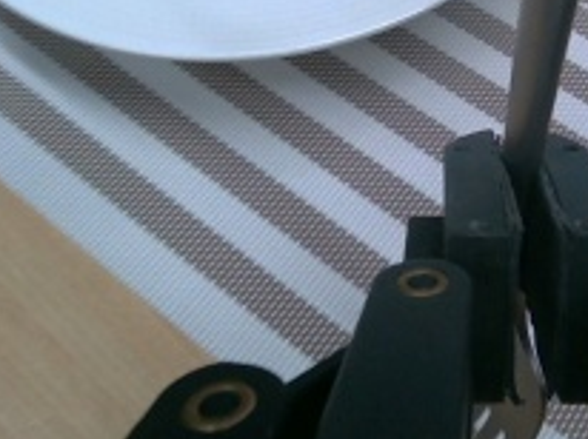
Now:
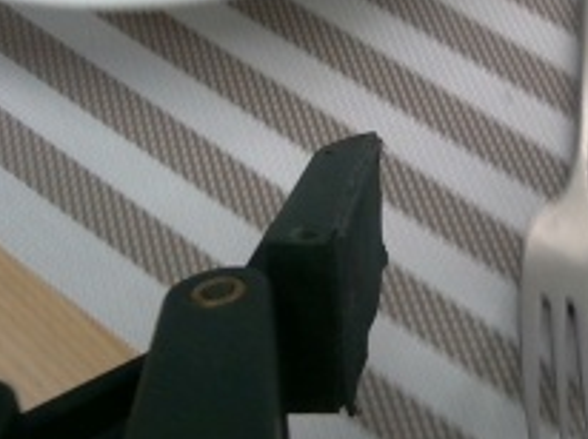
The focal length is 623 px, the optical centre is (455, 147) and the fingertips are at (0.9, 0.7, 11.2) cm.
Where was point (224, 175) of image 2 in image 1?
[273, 197]
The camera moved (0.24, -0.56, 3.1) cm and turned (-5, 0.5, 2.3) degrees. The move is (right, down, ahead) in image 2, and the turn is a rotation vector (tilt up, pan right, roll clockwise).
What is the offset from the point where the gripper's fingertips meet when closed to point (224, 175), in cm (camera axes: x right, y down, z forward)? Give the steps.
Match in image 1: (273, 197)
Lens distortion: small
With the camera's turn undone = (273, 197) rotated by (5, -0.5, -2.3) degrees = (269, 150)
Parallax in x = 269 − 224 = 45 px
Pixels from centre = 269 − 455 = -186 px
Depth = (focal length × move right − pixels from centre × move ahead) ÷ parallax = (623 × 0.24 − (-186) × 3.1) ÷ 45 = (149.52 − (-576.6)) ÷ 45 = 726.12 ÷ 45 = 16.1 cm
Right of the camera = (x − centre x) × depth ÷ focal length = (224 − 455) × 16.1 ÷ 623 = -6.0 cm
Down from the camera = (y − centre y) × depth ÷ focal length = (175 − 147) × 16.1 ÷ 623 = 0.7 cm
From the fingertips = (right, down, depth) − fingertips = (-6.0, 0.7, 16.1) − (0.9, 0.7, 11.2) = (-6.9, 0.0, 4.9) cm
Between the fingers? no
